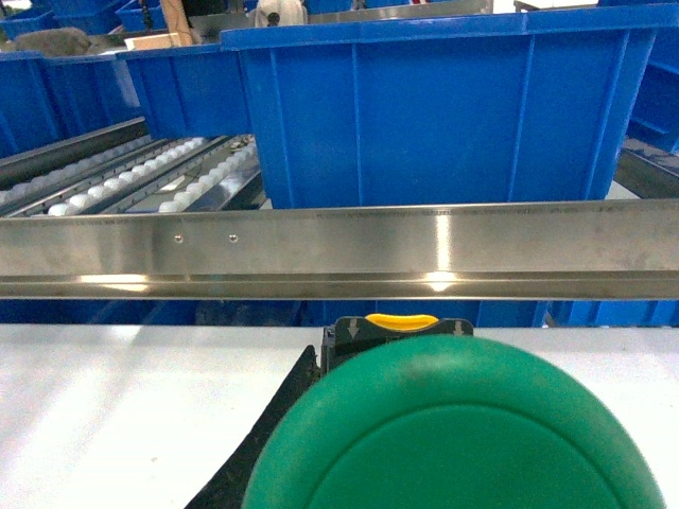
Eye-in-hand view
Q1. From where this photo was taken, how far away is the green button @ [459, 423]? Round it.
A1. 7 centimetres, roughly.

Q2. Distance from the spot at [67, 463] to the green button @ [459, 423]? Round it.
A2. I get 46 centimetres.

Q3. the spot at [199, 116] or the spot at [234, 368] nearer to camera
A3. Should be the spot at [234, 368].

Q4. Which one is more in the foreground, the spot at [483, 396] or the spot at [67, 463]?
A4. The closer one is the spot at [483, 396].

